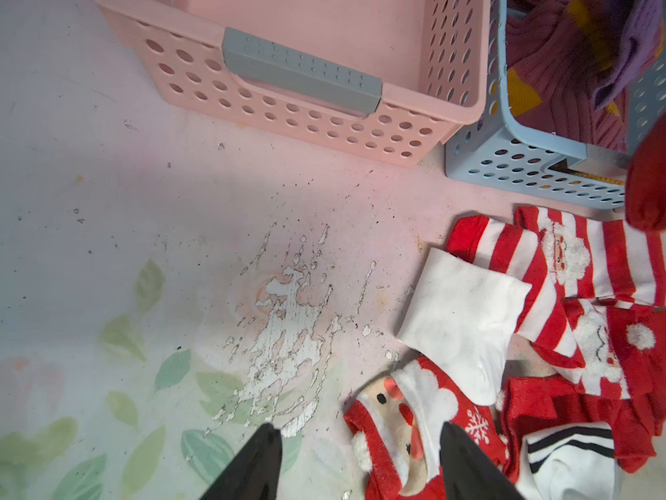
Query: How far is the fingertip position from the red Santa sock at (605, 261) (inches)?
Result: 11.9in.
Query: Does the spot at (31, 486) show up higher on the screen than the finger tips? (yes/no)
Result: No.
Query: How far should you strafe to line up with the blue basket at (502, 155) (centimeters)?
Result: Right by 10.4cm.
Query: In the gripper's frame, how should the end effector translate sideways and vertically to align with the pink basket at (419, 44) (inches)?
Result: Right by 2.1in, up by 5.6in.
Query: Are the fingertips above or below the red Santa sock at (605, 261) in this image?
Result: Below.
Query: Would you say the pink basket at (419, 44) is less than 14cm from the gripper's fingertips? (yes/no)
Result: No.
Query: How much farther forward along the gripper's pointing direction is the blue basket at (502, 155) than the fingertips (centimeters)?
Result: 15.7cm.
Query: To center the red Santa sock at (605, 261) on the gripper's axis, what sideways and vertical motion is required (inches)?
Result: Right by 9.4in, down by 1.2in.
